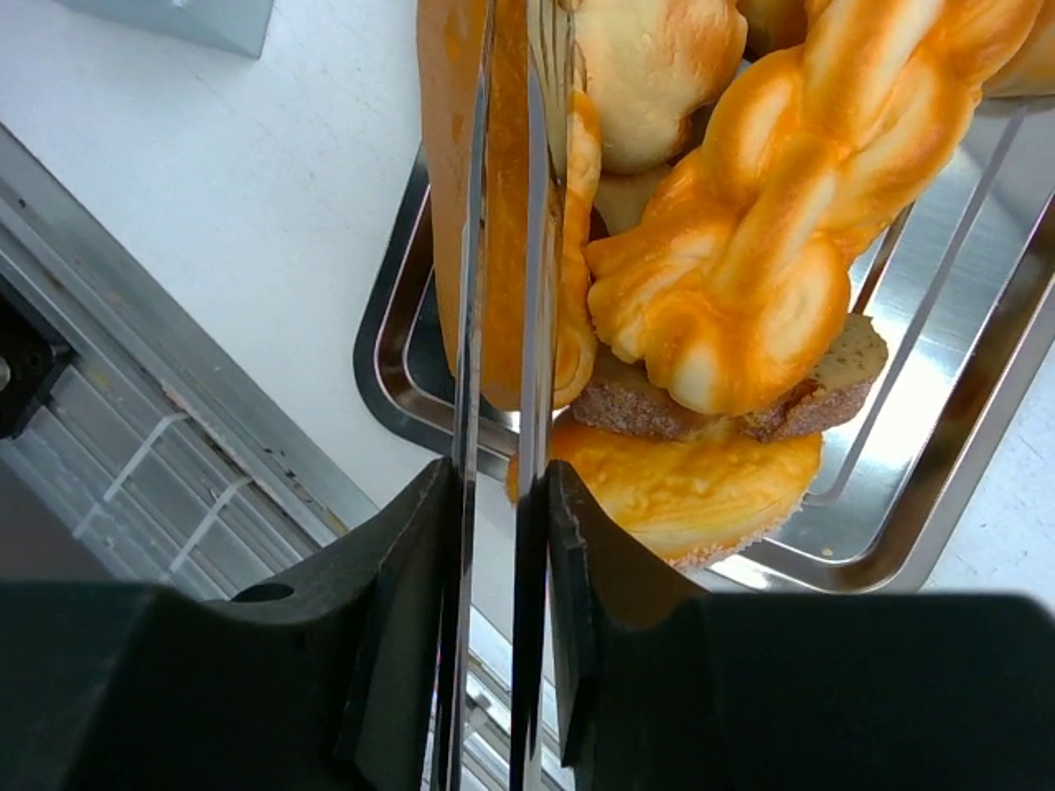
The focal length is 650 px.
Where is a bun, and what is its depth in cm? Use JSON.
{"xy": [722, 292], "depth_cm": 18.8}
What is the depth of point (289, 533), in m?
0.33
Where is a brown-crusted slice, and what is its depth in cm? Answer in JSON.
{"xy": [620, 402], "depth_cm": 22.0}
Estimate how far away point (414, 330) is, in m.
0.30
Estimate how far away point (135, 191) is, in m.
0.32
